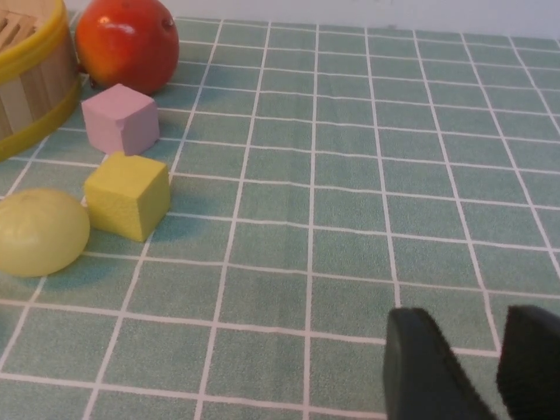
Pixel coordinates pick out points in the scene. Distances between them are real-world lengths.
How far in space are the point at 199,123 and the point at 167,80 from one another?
4.7 cm

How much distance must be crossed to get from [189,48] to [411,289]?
0.31 metres

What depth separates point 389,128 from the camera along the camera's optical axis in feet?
1.35

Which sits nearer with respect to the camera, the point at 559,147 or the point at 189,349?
the point at 189,349

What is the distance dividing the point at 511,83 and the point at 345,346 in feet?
1.05

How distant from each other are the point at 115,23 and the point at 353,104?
0.19 metres

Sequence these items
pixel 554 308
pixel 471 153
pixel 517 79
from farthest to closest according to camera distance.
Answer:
pixel 517 79, pixel 471 153, pixel 554 308

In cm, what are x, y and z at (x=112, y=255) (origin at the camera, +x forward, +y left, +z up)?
(29.9, 9.6, -2.6)

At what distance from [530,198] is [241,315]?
21.4 cm

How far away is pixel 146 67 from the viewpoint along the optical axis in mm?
391

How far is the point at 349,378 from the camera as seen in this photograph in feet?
0.83

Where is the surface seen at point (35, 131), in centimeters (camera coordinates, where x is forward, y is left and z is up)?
(36.5, 17.1, 5.5)

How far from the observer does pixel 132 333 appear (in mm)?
261

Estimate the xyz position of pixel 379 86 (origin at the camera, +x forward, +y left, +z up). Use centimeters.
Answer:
(45.9, -8.5, 10.6)

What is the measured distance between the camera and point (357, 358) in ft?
0.86

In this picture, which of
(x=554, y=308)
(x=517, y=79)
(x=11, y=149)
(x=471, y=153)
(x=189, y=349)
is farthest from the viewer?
(x=517, y=79)

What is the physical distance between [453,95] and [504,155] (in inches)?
3.29

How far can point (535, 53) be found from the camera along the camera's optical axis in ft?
1.71

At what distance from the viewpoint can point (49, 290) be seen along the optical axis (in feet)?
0.91

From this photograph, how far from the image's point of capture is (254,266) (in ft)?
0.98

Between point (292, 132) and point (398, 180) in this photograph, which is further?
point (292, 132)

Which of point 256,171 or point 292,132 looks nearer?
point 256,171

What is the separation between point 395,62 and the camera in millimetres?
491
